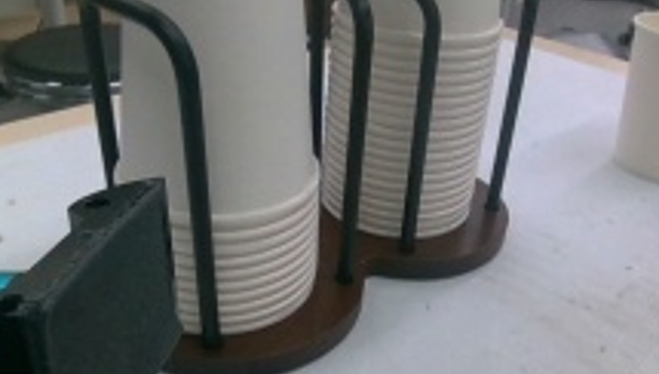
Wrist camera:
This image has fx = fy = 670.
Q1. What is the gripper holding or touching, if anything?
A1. Nothing that can be seen

Q2. Estimate how far from the lens the surface at [185, 191] is. Use mm. Format: JSON
A2. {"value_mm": 219}

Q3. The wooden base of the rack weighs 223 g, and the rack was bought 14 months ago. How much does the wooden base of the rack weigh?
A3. The wooden base weighs 223 g.

Q4. What's the distance from my viewpoint to the holder @ [329, 317]? Use mm. Format: JSON
A4. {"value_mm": 260}

Q5. How much distance separates the camera from the surface at [298, 301]? Use mm. Format: JSON
A5. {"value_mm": 261}

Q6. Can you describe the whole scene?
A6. Two stacks of white cups stand upside down in a rack with a dark brown wooden base and black rods, on a light-coloured tabletop. Another white item is partly visible at the right edge, and a round dark seat is in the background. A black gripper part shows at the lower left.

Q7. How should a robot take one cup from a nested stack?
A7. Grip the top cup gently so it isn't crushed, and lift it straight up off the stack.

